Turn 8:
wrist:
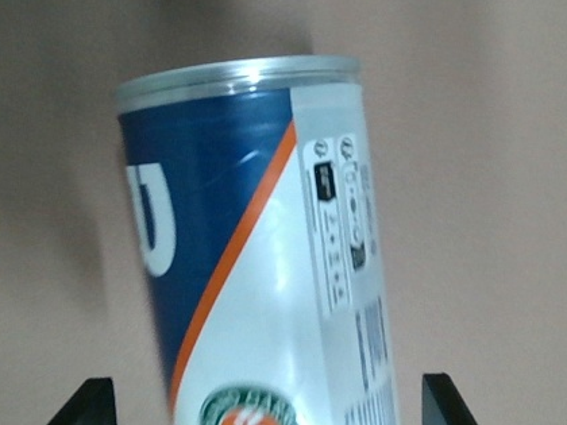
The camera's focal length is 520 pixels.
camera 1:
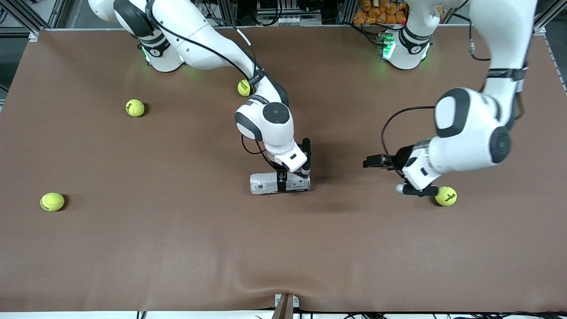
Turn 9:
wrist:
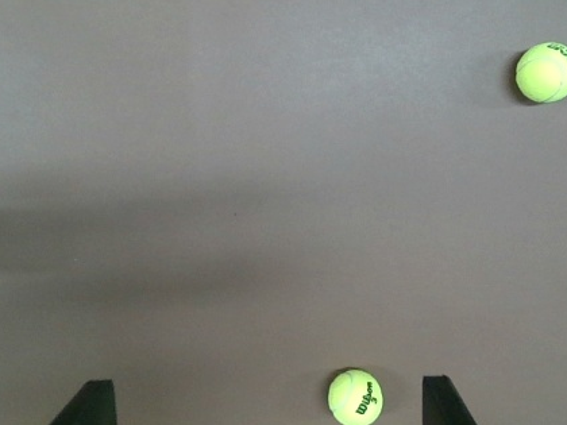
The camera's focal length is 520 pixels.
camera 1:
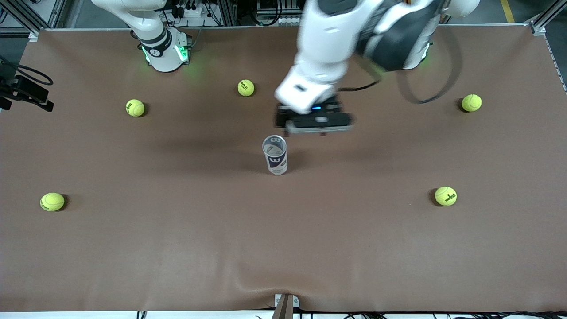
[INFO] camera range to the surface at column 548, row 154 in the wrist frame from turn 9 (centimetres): 63
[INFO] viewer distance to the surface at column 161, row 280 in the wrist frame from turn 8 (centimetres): 14
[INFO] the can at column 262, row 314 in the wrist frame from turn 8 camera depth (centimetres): 13
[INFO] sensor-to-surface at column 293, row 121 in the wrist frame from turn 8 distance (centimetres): 13
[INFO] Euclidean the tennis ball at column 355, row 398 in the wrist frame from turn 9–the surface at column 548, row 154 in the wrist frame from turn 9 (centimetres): 38
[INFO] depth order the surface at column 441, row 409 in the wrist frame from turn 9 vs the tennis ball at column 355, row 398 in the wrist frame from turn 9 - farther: tennis ball at column 355, row 398 in the wrist frame from turn 9
